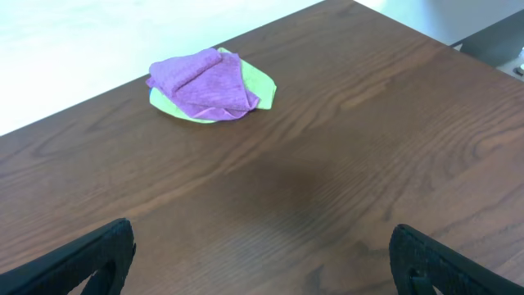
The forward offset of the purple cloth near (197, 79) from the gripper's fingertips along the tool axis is 15.2 inches.
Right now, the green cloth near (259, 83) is 16.5 inches from the gripper tips.
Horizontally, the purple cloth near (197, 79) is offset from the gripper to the left.
